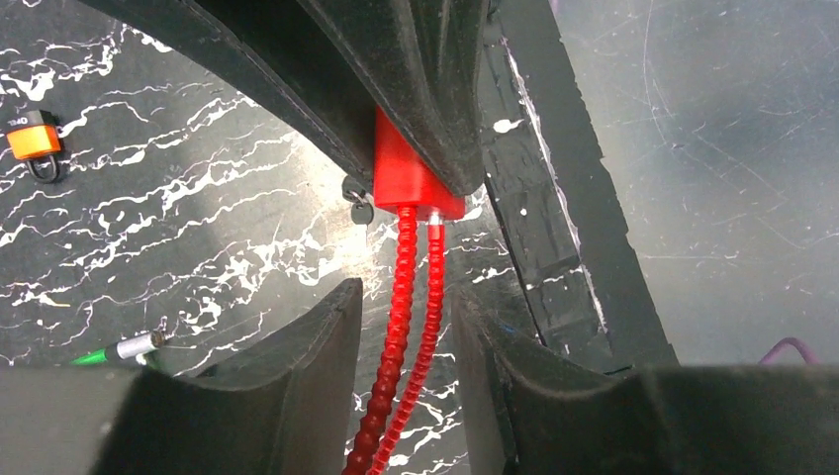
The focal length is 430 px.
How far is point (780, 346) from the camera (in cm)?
43.5
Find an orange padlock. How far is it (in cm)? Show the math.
Position in the image: (30, 129)
Edge pixels: (26, 113), (44, 182)
Size in the image = √((44 - 26)² + (182 - 113)²) = 71 px
Actual size ≈ 7.2 cm
Depth = focal length × actual size / size in the image = 430 × 7.2 / 71 = 43.6 cm
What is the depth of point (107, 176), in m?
0.455
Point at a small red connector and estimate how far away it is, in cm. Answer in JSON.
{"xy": [406, 183], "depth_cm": 11.2}
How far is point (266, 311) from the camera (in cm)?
45.4
